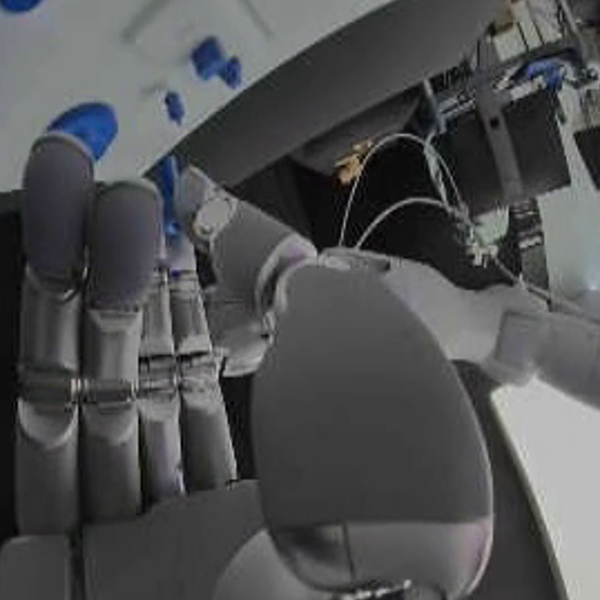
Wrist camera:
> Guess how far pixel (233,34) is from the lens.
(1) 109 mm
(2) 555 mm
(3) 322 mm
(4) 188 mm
4
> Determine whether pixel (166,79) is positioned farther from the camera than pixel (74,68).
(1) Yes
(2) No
1
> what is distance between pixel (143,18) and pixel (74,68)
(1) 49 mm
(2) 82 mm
1
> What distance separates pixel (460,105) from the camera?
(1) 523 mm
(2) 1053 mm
2
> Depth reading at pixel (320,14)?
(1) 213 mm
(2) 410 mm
1
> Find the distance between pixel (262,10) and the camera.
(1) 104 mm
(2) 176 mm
2
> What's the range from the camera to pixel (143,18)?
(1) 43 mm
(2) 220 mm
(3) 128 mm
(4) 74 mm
3
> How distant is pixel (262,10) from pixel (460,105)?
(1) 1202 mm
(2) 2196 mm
1
